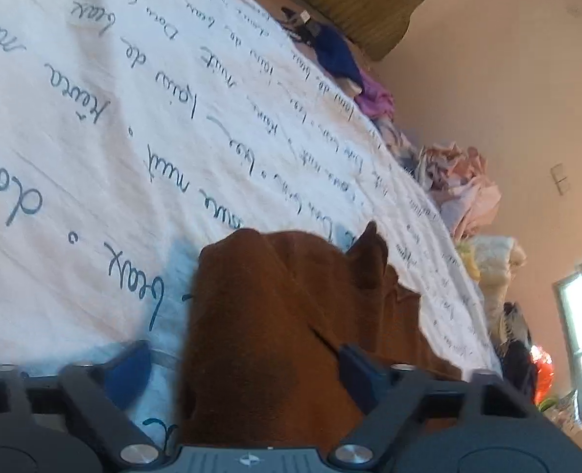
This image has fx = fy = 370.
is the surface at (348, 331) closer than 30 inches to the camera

yep

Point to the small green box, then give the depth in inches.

small green box not visible

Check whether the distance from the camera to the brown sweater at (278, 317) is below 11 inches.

yep

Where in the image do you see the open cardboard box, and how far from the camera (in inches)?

not in frame

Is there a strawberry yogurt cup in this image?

nope

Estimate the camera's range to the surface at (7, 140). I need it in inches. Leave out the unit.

4.4

